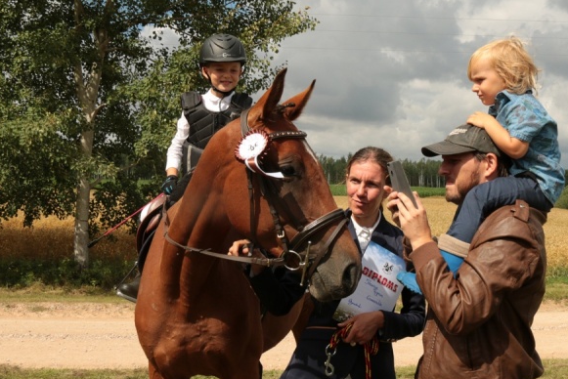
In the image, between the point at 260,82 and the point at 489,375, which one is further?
the point at 260,82

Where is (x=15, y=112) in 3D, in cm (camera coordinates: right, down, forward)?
(-574, -164, 1350)

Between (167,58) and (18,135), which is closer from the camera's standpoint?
(18,135)

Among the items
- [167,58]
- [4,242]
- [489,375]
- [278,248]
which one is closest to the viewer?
[489,375]

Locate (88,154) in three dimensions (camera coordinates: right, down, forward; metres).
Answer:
(-4.59, -0.82, 14.83)

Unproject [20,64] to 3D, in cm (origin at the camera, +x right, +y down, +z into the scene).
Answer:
(-588, -278, 1408)

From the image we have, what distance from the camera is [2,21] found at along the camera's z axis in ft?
46.3

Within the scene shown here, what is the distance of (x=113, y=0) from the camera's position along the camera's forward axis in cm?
1511

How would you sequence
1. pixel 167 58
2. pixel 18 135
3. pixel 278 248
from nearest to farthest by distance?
pixel 278 248, pixel 18 135, pixel 167 58

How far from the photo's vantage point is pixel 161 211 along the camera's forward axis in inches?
173

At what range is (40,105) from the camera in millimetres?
13869

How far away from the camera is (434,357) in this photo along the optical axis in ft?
7.70

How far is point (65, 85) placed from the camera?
613 inches

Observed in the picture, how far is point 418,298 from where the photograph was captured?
3.39 metres

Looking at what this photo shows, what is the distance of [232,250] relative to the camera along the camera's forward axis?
3183mm

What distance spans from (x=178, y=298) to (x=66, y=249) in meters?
15.4

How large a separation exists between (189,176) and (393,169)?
214cm

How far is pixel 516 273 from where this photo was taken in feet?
7.00

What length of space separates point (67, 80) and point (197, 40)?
3.55m

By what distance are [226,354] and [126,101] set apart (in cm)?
1266

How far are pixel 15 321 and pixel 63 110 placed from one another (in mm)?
4938

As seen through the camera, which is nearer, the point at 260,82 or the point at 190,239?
the point at 190,239

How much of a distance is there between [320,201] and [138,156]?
12849 millimetres
